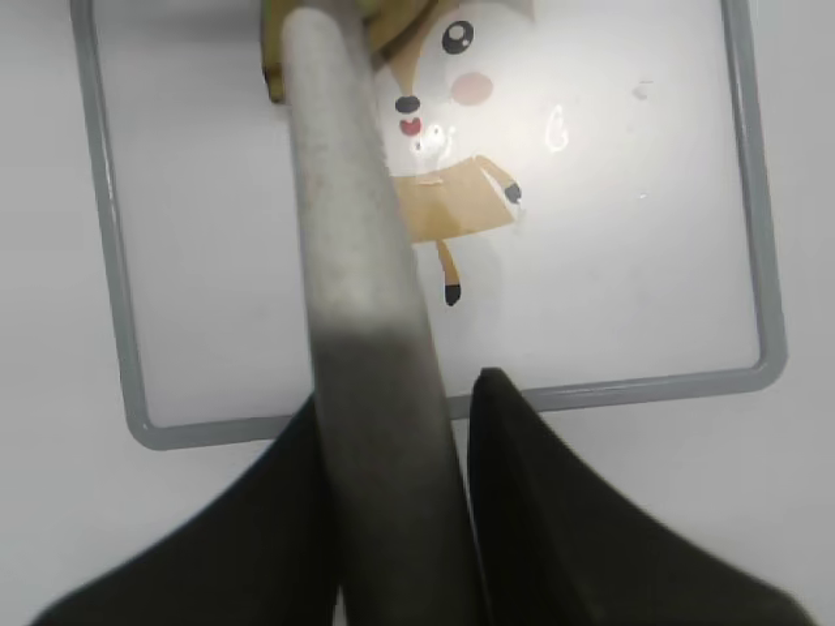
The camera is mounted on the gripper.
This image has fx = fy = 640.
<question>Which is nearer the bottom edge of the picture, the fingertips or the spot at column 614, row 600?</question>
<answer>the spot at column 614, row 600</answer>
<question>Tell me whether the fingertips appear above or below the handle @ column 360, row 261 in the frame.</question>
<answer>below</answer>
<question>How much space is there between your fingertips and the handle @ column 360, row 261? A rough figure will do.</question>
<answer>2 inches</answer>
